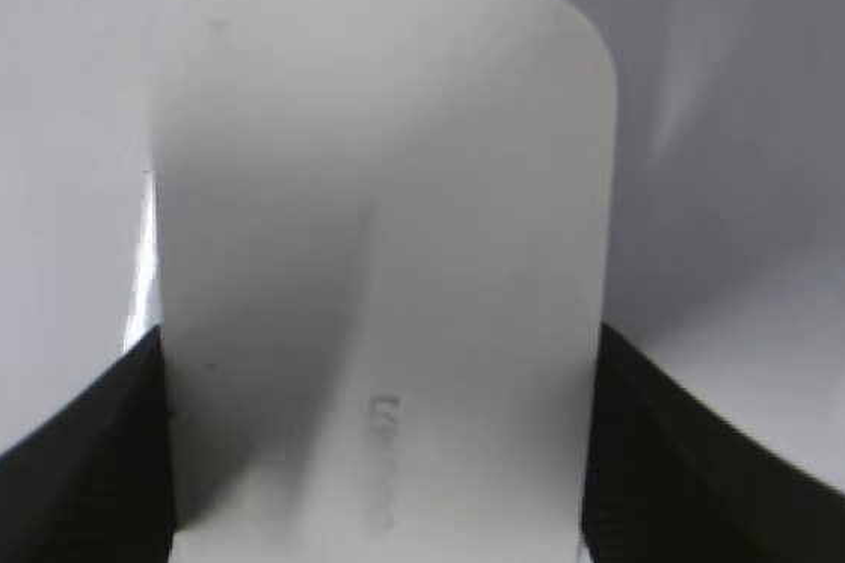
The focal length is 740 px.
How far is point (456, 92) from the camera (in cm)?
9.0
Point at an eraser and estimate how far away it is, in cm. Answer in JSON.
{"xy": [382, 273], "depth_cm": 9.6}
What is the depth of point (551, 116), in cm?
9.1
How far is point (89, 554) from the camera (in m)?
0.08
